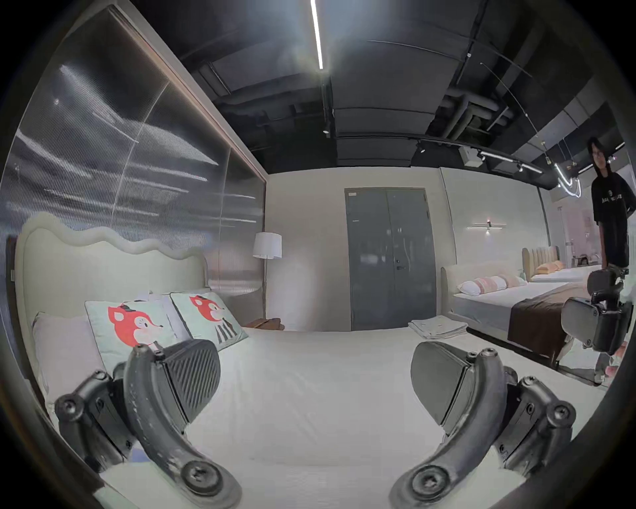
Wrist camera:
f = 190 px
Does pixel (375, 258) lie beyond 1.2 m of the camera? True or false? true
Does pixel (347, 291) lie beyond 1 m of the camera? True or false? true
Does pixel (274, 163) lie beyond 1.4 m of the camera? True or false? true
